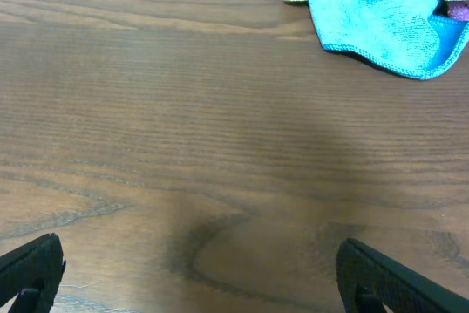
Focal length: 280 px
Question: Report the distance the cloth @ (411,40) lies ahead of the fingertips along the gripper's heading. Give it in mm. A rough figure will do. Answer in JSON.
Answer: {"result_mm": 202}

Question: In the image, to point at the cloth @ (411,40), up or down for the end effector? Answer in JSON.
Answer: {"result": "up"}

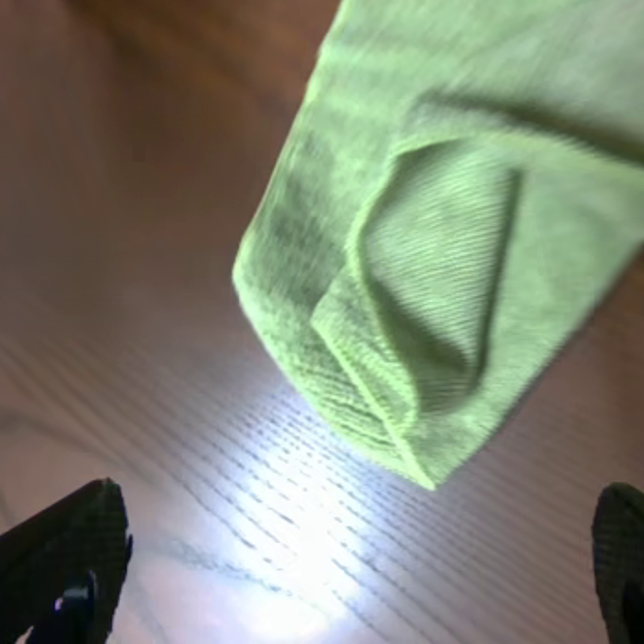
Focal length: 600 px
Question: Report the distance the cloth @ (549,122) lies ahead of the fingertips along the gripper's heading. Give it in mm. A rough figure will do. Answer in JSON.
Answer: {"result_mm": 155}

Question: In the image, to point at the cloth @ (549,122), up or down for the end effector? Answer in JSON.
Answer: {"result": "up"}

